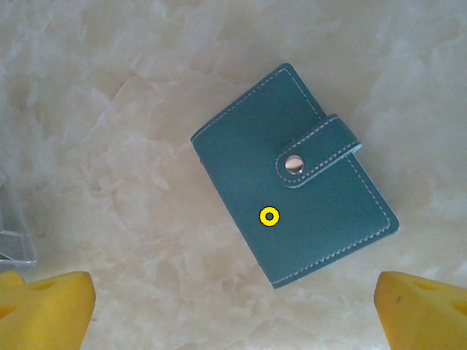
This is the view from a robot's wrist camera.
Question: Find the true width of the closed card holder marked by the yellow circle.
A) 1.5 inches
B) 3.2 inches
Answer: B

